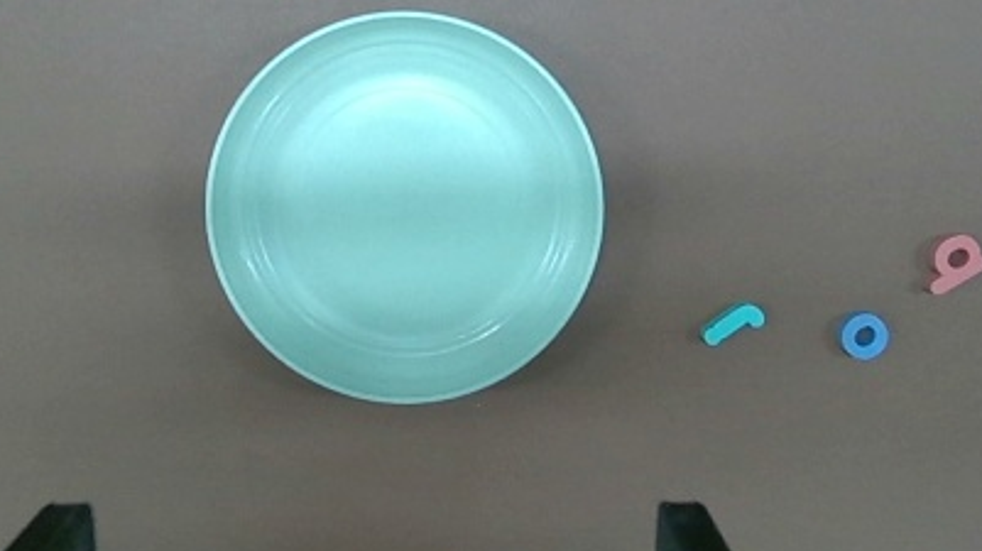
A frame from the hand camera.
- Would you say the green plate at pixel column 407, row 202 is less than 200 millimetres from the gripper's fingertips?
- no
